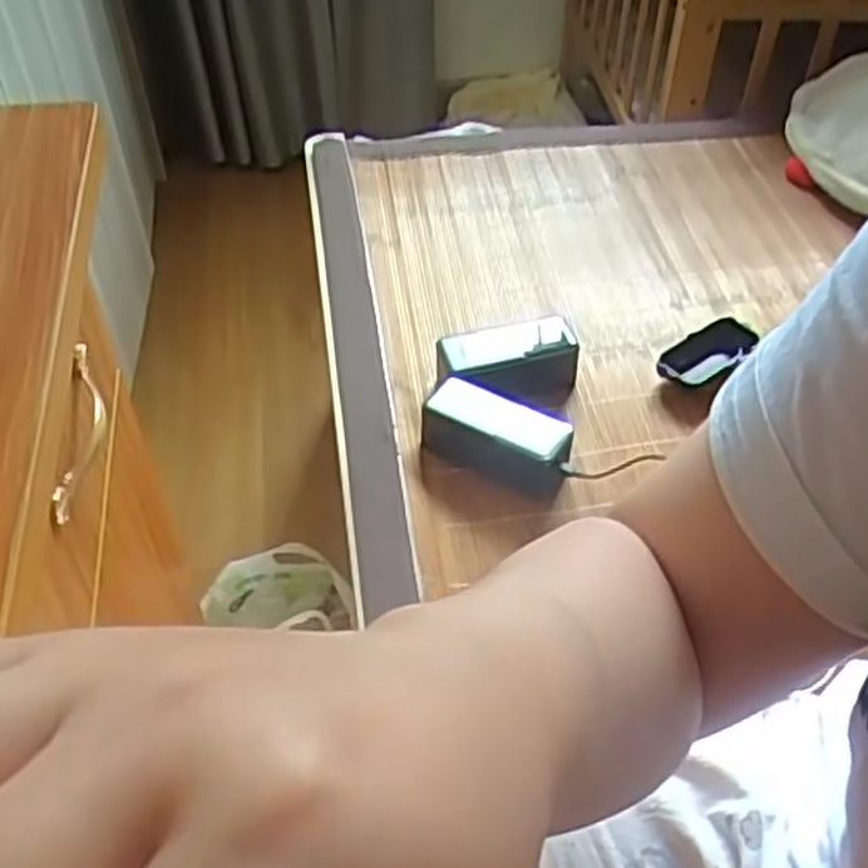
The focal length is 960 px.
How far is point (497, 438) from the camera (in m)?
0.828
